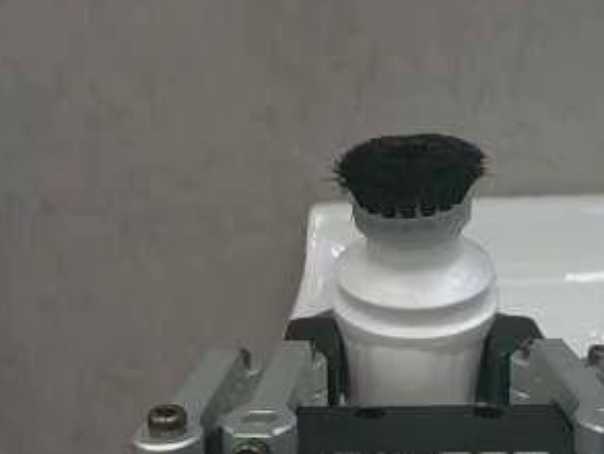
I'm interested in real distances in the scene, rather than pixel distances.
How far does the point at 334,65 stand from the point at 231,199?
12.5 centimetres

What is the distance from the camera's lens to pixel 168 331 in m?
0.65

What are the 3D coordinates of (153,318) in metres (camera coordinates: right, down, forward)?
(-0.113, 0.069, 0.646)

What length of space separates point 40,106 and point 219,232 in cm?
15.7

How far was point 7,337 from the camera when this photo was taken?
0.67 metres

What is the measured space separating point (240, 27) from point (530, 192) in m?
0.23

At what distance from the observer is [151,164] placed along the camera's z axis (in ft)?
1.95

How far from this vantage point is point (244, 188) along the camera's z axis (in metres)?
0.59

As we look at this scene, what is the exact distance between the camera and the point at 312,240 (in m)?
0.55

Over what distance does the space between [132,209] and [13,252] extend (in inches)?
4.15

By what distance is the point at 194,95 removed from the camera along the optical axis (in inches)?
22.47

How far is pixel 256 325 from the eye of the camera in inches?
24.99

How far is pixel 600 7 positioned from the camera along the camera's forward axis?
0.51 m

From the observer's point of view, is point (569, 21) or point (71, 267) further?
point (71, 267)

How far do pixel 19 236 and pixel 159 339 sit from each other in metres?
0.13

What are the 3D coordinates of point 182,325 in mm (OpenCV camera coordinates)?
(-91, 74, 645)

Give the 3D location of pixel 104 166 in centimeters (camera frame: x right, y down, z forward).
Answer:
(-14.3, -4.5, 60.3)

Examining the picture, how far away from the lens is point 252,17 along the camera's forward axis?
0.54 m

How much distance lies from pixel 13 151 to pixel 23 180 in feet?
0.07
